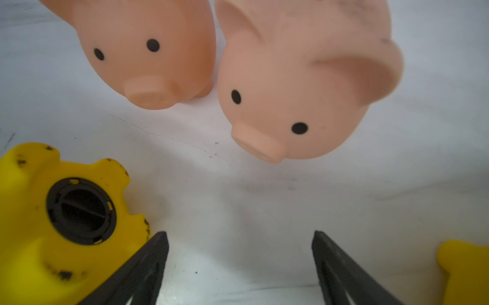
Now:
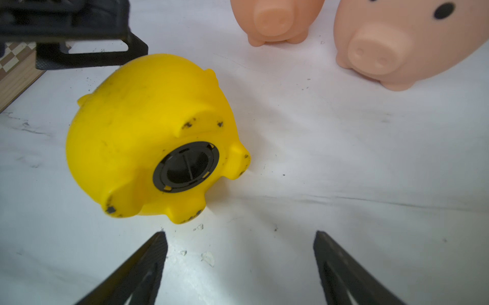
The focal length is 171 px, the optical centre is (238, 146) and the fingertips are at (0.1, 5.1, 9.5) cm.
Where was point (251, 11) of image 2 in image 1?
[122, 89]
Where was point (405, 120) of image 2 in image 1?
[308, 184]
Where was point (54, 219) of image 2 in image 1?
out of view
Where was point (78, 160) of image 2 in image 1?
out of view
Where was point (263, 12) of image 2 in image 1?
[135, 95]
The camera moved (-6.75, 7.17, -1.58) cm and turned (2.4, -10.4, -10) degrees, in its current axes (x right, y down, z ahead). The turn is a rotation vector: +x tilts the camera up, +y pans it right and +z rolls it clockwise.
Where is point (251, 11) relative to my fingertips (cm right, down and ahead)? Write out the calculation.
Same point in image 1: (122, 89)
Lens distortion: small
Corrected for the turn = (122, 89) rotated by (-2.4, 10.4, 10) degrees = (173, 87)
Parallax in x = 173 − 251 = -78 px
Pixels from centre = 173 − 238 = -65 px
Depth = (focal length × move right − pixels from centre × move ahead) / parallax = (171 × (-6.75) − (-65) × (-1.58)) / (-78) = (-1154.25 − 102.7) / (-78) = -1256.95 / (-78) = 16.1 cm
Right of the camera ≈ 1.2 cm
Down from the camera ≈ -11.9 cm
From the fingertips = (right, down, depth) − fingertips = (1.2, -11.9, 16.1) − (0.1, 5.1, 9.5) = (1.1, -17.0, 6.6) cm
If I closed now, would that point be between the fingertips? no
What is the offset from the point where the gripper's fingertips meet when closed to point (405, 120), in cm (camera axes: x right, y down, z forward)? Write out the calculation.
Same point in image 1: (308, 184)
Lens distortion: small
Corrected for the turn = (308, 184) rotated by (-2.4, 10.4, 10) degrees = (339, 211)
Parallax in y = 211 − 120 = 91 px
Pixels from centre = 211 − 146 = 65 px
Depth = (focal length × move down − pixels from centre × move ahead) / parallax = (171 × 7.17 − 65 × (-1.58)) / 91 = (1226.07 − (-102.7)) / 91 = 1328.77 / 91 = 14.6 cm
Right of the camera = (x − centre x) × depth / focal length = (405 − 238) × 14.6 / 171 = 14.3 cm
Down from the camera = (y − centre y) × depth / focal length = (120 − 146) × 14.6 / 171 = -2.2 cm
From the fingertips = (right, down, depth) − fingertips = (14.3, -2.2, 14.6) − (0.1, 5.1, 9.5) = (14.2, -7.3, 5.1) cm
If I closed now, would that point be between the fingertips? no
